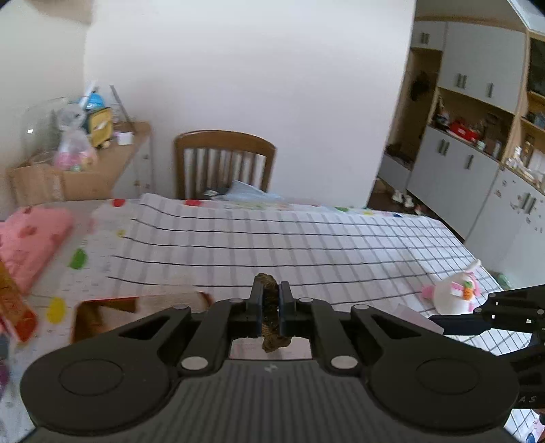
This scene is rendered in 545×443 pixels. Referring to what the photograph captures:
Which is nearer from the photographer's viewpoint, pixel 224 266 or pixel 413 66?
pixel 224 266

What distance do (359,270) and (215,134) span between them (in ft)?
2.777

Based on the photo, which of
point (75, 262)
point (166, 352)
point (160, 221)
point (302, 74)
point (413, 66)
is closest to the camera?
point (166, 352)

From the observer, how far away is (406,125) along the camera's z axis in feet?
8.815

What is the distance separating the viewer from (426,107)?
7.734ft

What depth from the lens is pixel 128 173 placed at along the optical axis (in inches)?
28.50

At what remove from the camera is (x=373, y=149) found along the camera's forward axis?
4.457ft

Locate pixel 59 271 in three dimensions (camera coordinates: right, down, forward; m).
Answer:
(-0.375, 0.078, 0.332)

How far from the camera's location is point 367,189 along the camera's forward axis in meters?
1.513

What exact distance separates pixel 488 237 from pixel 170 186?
7.947ft

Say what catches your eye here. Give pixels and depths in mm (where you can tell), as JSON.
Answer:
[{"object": "wooden chair", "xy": [225, 160], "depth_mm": 1150}, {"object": "checked tablecloth", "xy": [307, 245], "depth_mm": 517}, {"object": "pink cushion", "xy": [31, 239]}, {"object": "cluttered side cabinet", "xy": [102, 164], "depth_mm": 647}, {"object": "orange box", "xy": [14, 307]}, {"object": "brown scrunchie", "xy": [271, 285]}]

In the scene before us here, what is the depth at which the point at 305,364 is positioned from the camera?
2.32 inches

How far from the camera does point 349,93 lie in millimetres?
1137

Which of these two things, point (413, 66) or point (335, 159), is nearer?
point (335, 159)

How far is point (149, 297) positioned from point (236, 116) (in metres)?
1.021

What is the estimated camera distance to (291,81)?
1.051 m

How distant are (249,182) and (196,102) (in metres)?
0.449

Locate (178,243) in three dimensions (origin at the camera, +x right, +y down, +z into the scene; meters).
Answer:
(-0.170, 0.032, 0.456)
